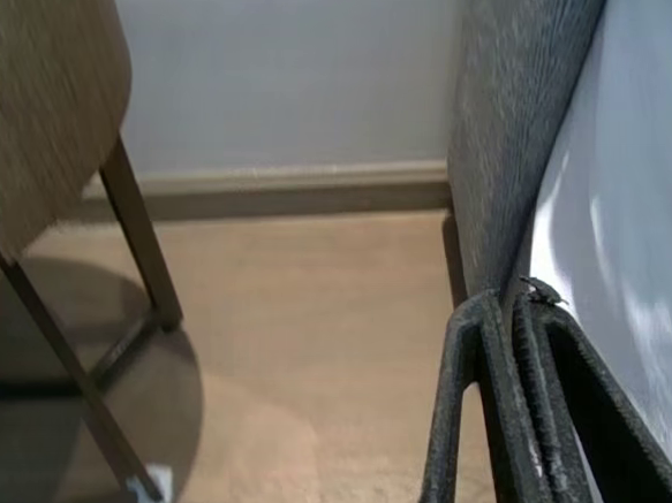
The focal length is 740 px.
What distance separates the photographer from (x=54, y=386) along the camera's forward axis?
33.14 inches

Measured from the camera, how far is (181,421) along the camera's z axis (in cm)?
88.9

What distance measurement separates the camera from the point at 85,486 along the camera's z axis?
83.7 centimetres

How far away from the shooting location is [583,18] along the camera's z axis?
40.3 centimetres

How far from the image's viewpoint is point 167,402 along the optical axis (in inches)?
35.69
